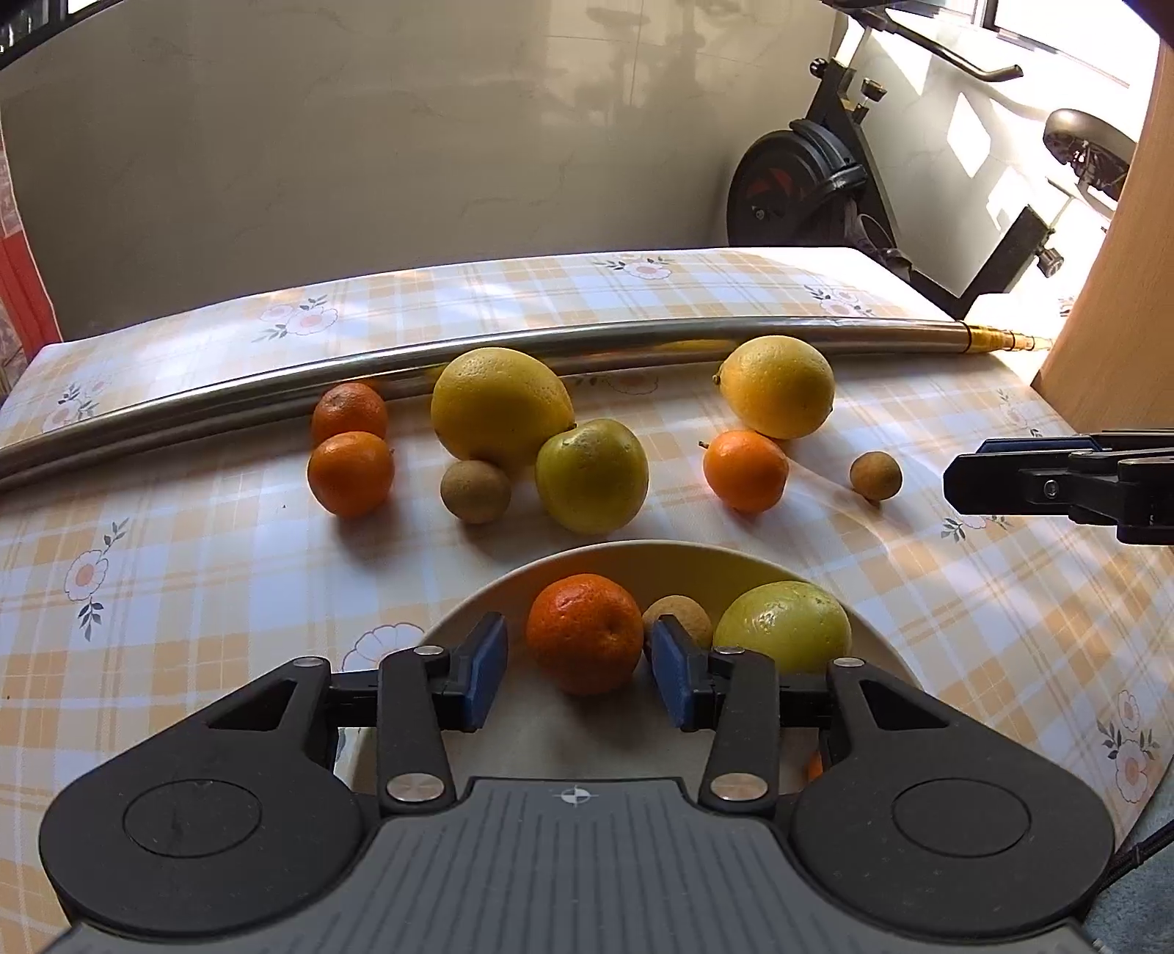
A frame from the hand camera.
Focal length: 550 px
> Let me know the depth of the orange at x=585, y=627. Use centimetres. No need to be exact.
Looks like 15 cm.
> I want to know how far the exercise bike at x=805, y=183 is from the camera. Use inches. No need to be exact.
It's 40 in away.
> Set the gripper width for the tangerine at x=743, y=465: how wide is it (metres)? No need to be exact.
Probably around 0.04 m.
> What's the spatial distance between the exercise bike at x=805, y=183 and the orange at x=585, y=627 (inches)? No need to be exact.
Just about 49 in.
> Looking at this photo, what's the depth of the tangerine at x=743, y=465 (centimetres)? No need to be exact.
The camera is 24 cm from the tangerine at x=743, y=465.
